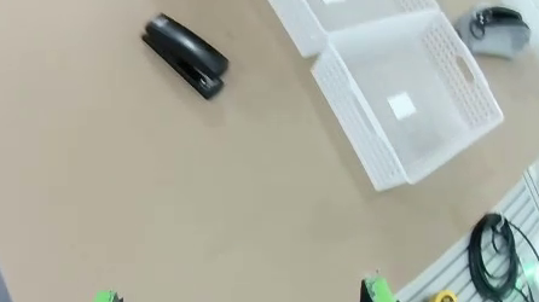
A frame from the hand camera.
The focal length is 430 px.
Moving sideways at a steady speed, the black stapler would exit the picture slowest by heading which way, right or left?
right
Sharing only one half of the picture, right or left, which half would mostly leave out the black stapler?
right
